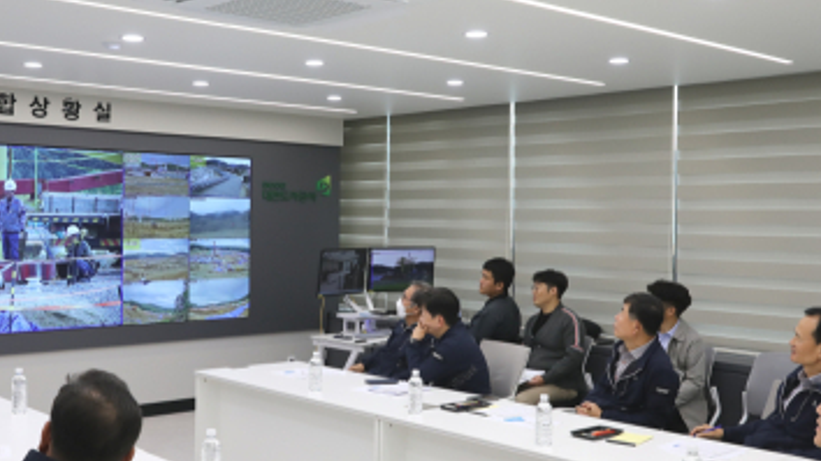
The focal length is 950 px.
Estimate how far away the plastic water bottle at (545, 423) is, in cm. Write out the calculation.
Opposite edges: (543, 393), (543, 446)
Physical span ≈ 22.7 cm
Span in the image = 446 - 393 = 53 px
Depth = focal length × physical span / span in the image = 950 × 22.7 / 53 = 406.9 cm
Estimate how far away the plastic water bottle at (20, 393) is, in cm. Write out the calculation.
Opposite edges: (20, 367), (20, 414)
Physical span ≈ 22.9 cm
Span in the image = 414 - 367 = 47 px
Depth = focal length × physical span / span in the image = 950 × 22.9 / 47 = 462.9 cm
